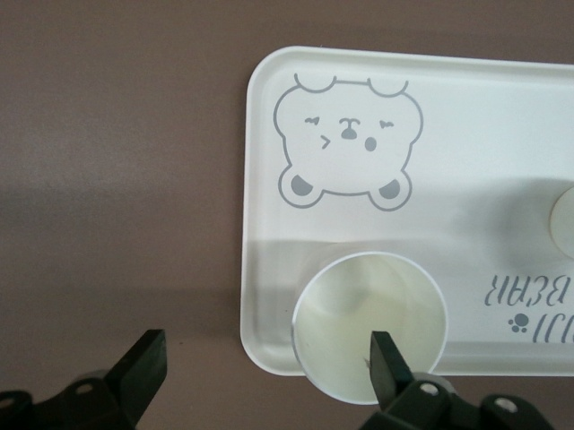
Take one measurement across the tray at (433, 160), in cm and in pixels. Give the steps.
True span ≈ 22.2 cm
Opposite edges: (244, 210), (550, 210)
Apparent span = 550 − 244 = 306 px
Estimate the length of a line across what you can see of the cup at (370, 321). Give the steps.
True span ≈ 8.1 cm
Opposite edges: (299, 362), (436, 284)
Apparent span = √((436 − 299)² + (362 − 284)²) = 158 px
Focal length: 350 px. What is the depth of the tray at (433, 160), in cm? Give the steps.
Distance from the camera = focal length × true span / apparent span = 350 × 22.2 / 306 = 25.4 cm
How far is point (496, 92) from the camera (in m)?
0.241
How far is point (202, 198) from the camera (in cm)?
24.0
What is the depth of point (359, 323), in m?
0.244
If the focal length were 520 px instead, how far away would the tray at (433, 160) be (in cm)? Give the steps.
Distance from the camera = focal length × true span / apparent span = 520 × 22.2 / 306 = 37.7 cm
